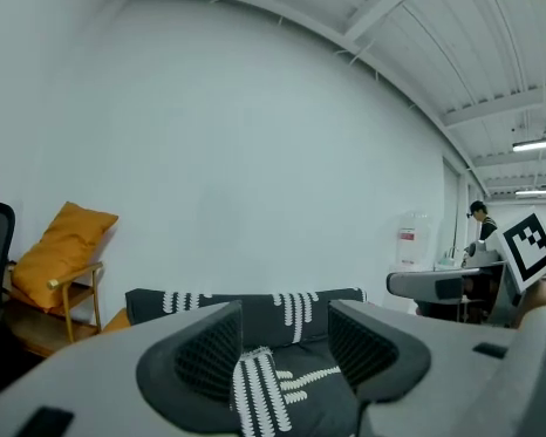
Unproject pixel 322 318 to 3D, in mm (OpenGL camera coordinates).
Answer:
(306, -627, -994)

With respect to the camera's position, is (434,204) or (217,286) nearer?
(217,286)

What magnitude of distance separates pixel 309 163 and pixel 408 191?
3.893 feet

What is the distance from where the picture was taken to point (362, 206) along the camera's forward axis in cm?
123.2

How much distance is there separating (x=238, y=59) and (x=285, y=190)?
922mm

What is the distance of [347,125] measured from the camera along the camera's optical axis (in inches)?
46.99

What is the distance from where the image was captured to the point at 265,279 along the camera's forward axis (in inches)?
38.15

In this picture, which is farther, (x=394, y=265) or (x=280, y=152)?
(x=394, y=265)

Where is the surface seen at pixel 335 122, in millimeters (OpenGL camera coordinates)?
(453, 708, -1153)

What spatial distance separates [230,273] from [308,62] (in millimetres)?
1590

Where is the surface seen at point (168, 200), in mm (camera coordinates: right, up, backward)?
(-514, 85, -800)

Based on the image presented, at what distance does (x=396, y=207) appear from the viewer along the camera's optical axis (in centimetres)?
139.5

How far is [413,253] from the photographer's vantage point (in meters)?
1.223

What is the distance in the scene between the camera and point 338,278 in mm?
1151

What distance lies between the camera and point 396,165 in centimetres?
140.7

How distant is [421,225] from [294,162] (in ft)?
3.908

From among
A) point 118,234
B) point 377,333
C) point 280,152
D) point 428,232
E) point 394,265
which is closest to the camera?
point 377,333

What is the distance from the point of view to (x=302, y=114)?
3.474 feet

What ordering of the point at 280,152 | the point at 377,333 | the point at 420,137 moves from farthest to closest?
the point at 420,137
the point at 280,152
the point at 377,333

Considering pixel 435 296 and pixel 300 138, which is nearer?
pixel 435 296

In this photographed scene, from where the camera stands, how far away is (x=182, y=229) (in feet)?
2.703

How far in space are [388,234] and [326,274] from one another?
0.724 m

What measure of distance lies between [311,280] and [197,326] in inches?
42.91
